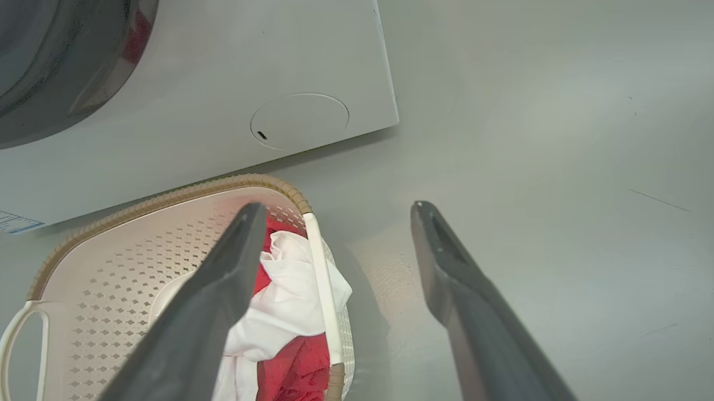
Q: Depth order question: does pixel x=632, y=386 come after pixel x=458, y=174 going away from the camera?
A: No.
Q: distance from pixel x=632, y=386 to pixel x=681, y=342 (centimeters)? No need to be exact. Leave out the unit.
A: 6
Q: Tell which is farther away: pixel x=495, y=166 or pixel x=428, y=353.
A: pixel x=495, y=166
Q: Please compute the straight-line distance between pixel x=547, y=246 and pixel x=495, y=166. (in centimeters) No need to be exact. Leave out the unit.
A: 11
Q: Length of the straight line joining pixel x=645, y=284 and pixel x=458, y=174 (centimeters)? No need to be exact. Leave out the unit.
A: 21
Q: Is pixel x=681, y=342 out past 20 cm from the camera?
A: Yes.
